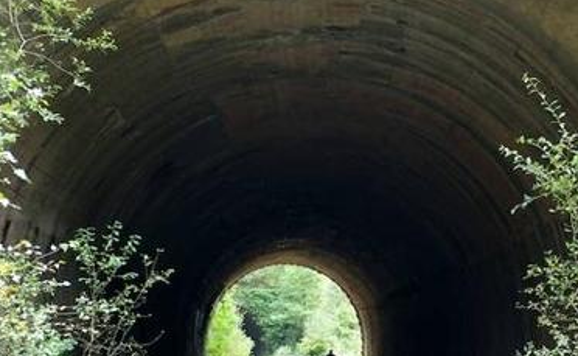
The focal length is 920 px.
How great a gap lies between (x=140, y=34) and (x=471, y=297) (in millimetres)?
9028

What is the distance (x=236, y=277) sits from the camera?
2569 centimetres

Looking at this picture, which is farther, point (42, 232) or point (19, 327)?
point (42, 232)

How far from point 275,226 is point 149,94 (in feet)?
34.1

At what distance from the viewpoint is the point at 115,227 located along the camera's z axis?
8.40 m

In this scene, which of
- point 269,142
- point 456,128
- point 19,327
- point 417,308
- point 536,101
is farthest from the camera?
point 417,308

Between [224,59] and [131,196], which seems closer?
[224,59]

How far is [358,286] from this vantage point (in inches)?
1047

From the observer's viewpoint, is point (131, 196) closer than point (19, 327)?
No

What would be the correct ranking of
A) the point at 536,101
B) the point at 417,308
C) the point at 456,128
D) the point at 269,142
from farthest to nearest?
1. the point at 417,308
2. the point at 269,142
3. the point at 456,128
4. the point at 536,101

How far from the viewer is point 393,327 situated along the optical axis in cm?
2362

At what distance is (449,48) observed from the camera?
9.17m

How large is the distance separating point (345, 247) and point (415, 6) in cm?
1399

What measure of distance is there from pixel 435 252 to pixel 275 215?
370 cm

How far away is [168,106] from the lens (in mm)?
10542

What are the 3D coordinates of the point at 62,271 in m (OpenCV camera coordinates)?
(-2.61, 1.08, 10.70)

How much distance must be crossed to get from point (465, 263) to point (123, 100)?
7698mm

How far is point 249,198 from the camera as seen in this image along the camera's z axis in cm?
1679

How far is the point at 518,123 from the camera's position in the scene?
31.5 ft

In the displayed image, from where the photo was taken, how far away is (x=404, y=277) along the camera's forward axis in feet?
67.0

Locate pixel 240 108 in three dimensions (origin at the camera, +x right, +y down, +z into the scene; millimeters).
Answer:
(-622, -890, 11667)

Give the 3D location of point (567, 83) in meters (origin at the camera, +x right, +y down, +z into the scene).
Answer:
(2.47, -0.84, 8.10)

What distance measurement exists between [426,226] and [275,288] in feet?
128
